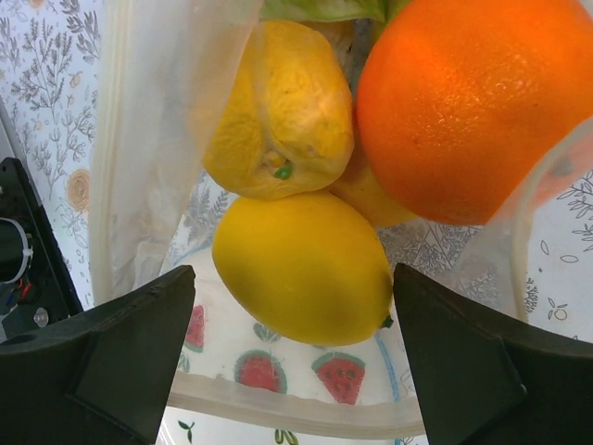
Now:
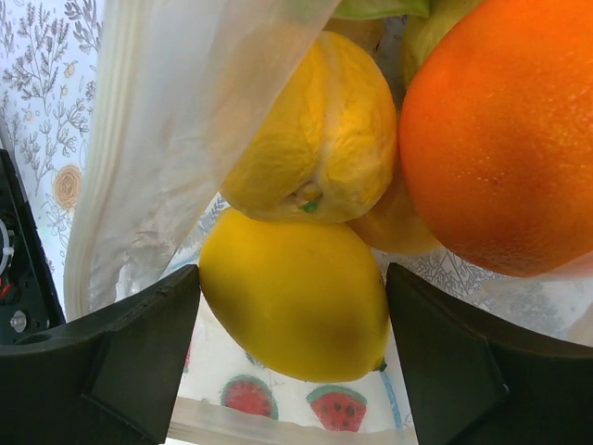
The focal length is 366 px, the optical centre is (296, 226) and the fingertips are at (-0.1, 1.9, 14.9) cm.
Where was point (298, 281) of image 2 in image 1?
[297, 252]
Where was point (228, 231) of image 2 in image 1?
[233, 218]
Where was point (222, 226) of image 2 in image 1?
[229, 215]
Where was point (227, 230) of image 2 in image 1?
[233, 217]
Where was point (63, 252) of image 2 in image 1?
[79, 251]
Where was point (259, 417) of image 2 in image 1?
[267, 391]
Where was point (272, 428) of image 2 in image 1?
[279, 401]
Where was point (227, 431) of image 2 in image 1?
[241, 404]
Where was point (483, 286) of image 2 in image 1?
[461, 254]
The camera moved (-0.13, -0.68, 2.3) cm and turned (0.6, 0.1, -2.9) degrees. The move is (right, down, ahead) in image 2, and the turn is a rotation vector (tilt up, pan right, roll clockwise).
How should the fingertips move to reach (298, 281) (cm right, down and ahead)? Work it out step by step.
Match in image 1: (297, 252)
Lens distortion: small
With the camera's turn undone = (297, 252) rotated by (-0.6, -0.1, 2.9) degrees = (295, 256)
Disparity in y = 256 − 281 = -25 px
Pixels from centre = 256 − 226 = 30 px
Depth = (focal length × move down − pixels from centre × move ahead) ÷ disparity = (366 × (-0.68) − 30 × 2.3) ÷ (-25) = (-248.88 − 69) ÷ (-25) = -317.88 ÷ (-25) = 12.7 cm
Right of the camera = (x − centre x) × depth ÷ focal length = (298 − 296) × 12.7 ÷ 366 = 0.1 cm
Down from the camera = (y − centre y) × depth ÷ focal length = (281 − 226) × 12.7 ÷ 366 = 1.9 cm
From the fingertips = (right, down, depth) − fingertips = (0.1, 1.9, 12.7) − (-0.1, 1.9, 14.9) = (0.2, 0.0, -2.2) cm
Would closing now pinch that exact spot? maybe
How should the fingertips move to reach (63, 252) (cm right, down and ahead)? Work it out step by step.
Match in image 1: (79, 251)
Lens distortion: small
With the camera's turn undone = (79, 251) rotated by (-0.6, -0.1, 2.9) degrees = (77, 244)
Disparity in x = 77 − 63 = 14 px
Pixels from centre = 77 − 296 = -219 px
Depth = (focal length × move right − pixels from centre × move ahead) ÷ disparity = (366 × (-0.13) − (-219) × 2.3) ÷ 14 = (-47.58 − (-503.7)) ÷ 14 = 456.12 ÷ 14 = 32.6 cm
Right of the camera ≈ -21.1 cm
Down from the camera ≈ 2.4 cm
From the fingertips = (right, down, depth) − fingertips = (-21.1, 2.4, 32.6) − (-0.1, 1.9, 14.9) = (-21.0, 0.5, 17.7) cm
Would closing now pinch that exact spot? no
